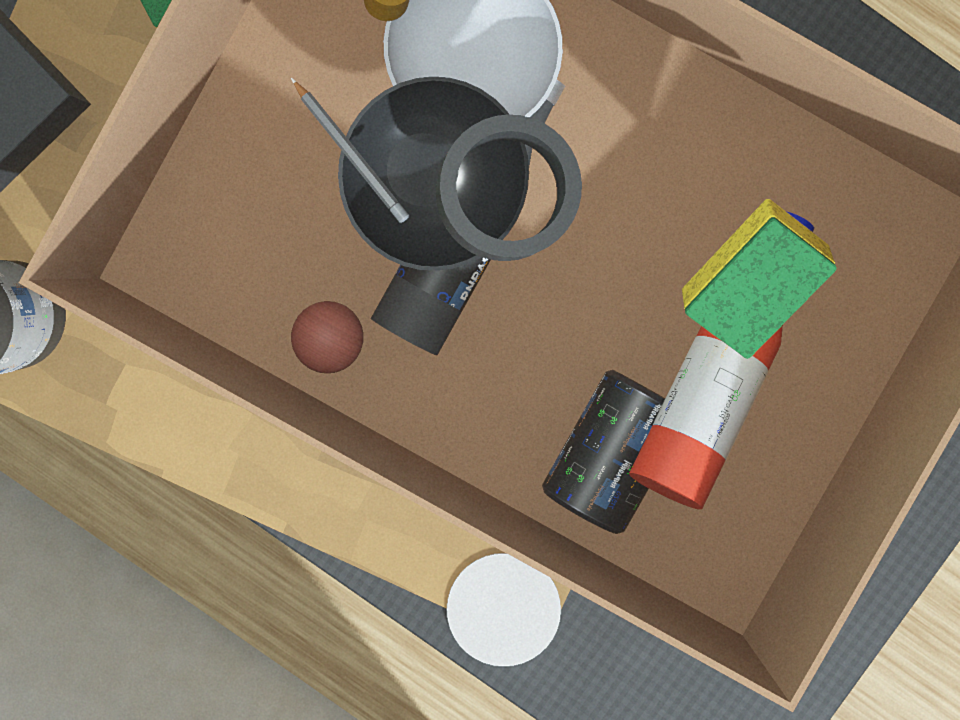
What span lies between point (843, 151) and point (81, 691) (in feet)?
2.939

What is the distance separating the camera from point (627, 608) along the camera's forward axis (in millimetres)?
1196

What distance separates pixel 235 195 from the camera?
1.379m

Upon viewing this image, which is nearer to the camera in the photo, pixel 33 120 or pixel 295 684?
pixel 33 120

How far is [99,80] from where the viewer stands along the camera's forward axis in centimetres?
137.7

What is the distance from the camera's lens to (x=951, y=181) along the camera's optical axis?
4.379 feet

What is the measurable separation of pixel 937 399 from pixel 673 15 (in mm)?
344

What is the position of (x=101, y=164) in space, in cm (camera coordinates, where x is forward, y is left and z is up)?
(118.9, 26.0, 13.4)

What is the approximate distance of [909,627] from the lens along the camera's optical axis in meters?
2.212

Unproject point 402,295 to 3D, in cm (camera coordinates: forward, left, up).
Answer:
(132.8, 5.9, 4.9)

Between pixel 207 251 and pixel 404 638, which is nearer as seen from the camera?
pixel 207 251

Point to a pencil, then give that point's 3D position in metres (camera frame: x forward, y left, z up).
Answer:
[351,153], at (1.218, 0.090, 0.145)

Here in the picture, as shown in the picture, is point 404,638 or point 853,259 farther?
point 404,638

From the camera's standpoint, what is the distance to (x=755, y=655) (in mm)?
1320

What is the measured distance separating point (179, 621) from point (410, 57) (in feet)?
3.301

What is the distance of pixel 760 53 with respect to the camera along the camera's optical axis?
125.8 cm

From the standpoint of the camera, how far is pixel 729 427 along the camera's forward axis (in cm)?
127.2

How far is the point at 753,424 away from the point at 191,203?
0.482 m
